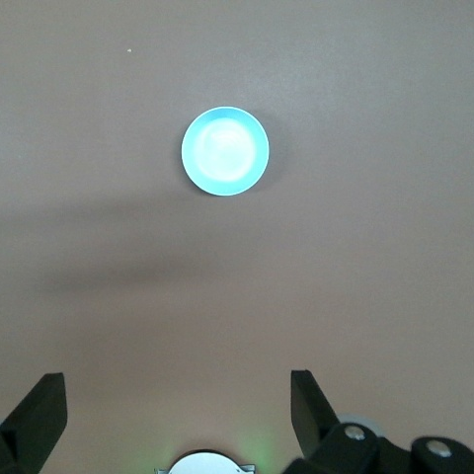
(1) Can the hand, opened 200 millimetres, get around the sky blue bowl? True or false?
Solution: True
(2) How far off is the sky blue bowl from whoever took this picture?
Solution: 558 millimetres
